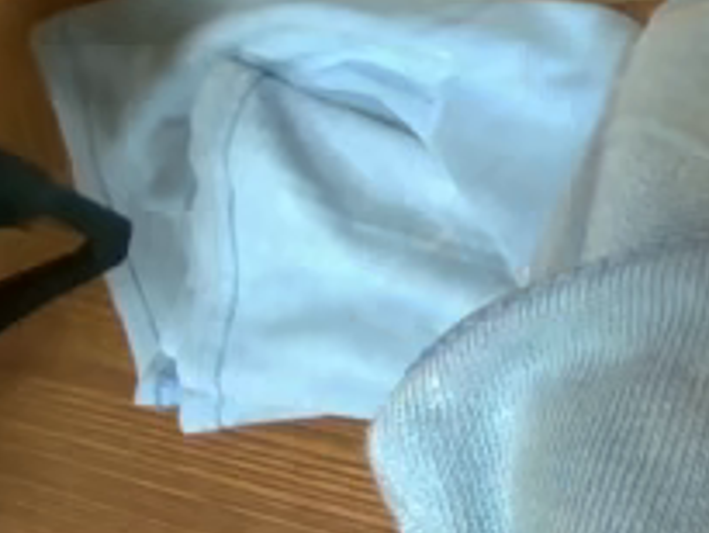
Between pixel (354,399) and pixel (15,174), the one lying at greater depth is pixel (354,399).
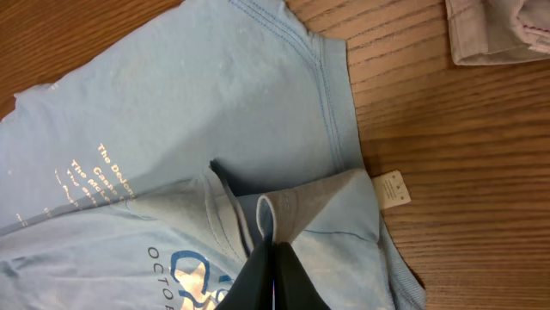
Between pixel (210,186) and pixel (464,124), the one lying at greater depth is pixel (210,186).
